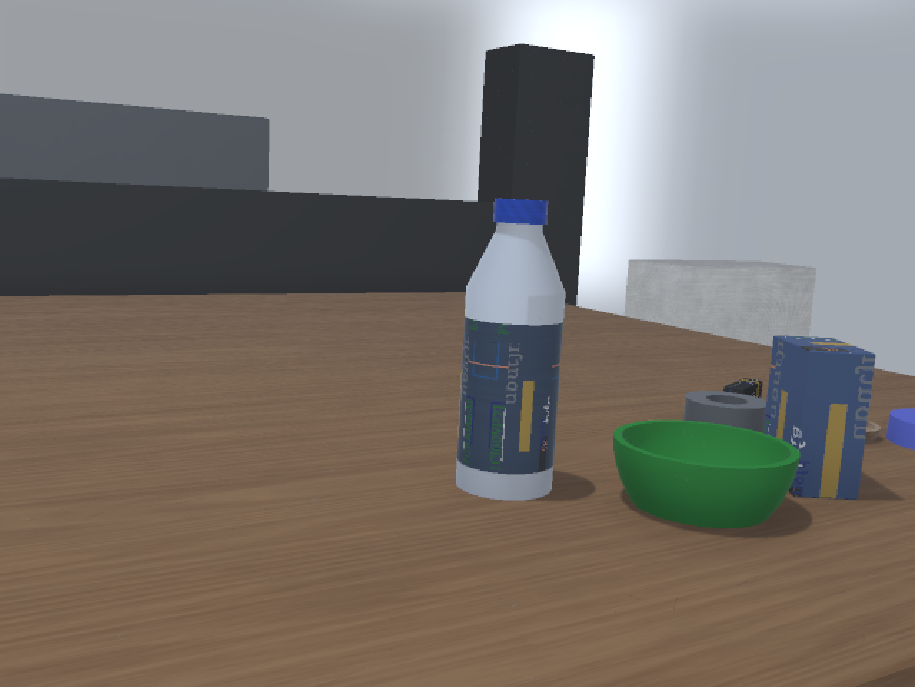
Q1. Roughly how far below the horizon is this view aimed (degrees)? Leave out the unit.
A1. 9

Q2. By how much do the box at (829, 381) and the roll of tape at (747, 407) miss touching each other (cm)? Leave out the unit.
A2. 9.3

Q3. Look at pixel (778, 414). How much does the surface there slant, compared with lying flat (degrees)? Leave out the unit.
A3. 90

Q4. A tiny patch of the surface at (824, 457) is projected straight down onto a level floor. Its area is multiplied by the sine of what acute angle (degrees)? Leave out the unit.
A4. 0

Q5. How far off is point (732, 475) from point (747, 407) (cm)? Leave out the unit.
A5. 24.5

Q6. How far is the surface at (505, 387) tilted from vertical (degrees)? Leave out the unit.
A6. 0

